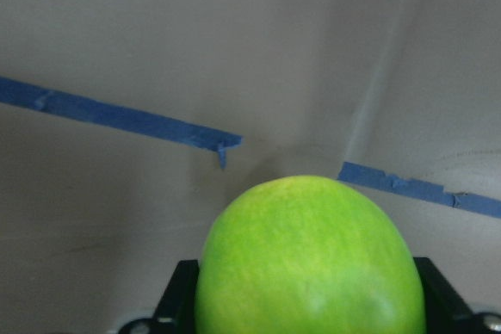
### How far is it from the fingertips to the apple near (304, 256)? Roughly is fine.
0.04 metres

